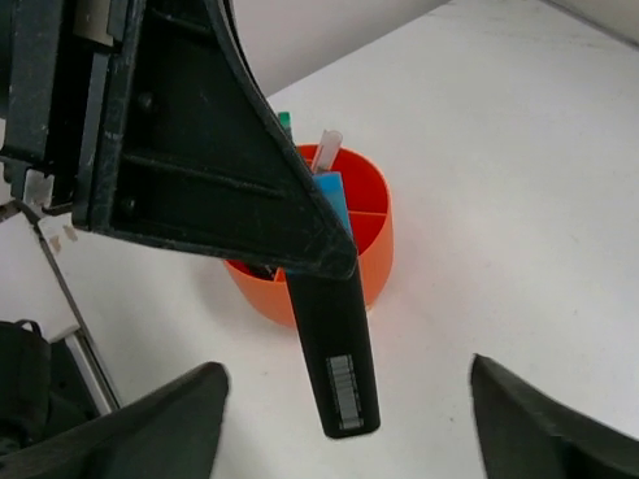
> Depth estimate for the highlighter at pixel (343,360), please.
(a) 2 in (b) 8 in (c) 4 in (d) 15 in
(b)
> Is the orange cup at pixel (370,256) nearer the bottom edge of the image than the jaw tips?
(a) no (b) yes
(a)
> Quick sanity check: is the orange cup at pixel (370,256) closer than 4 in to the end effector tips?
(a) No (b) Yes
(a)
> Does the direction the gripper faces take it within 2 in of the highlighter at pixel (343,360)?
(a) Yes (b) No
(a)
